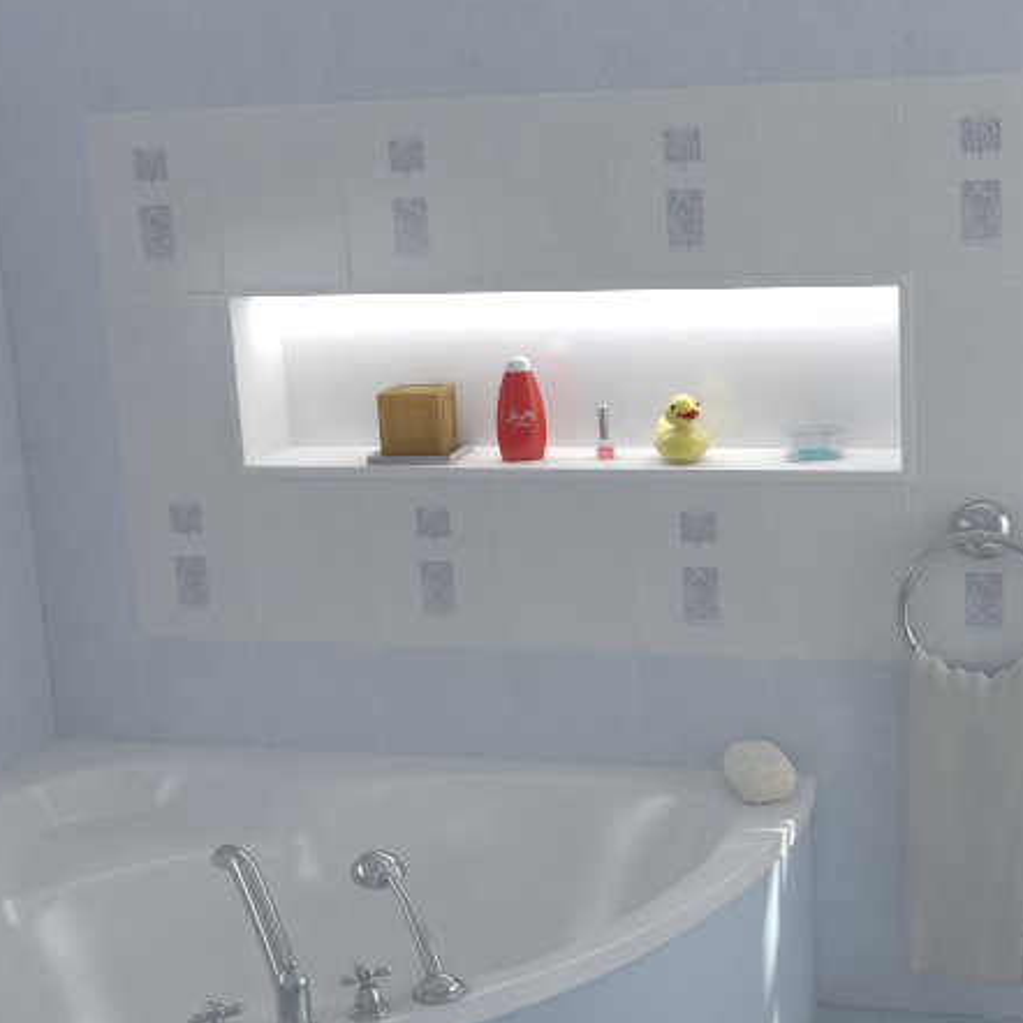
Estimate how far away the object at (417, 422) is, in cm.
385.0
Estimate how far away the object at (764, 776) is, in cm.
362.2
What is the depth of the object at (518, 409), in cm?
377.1
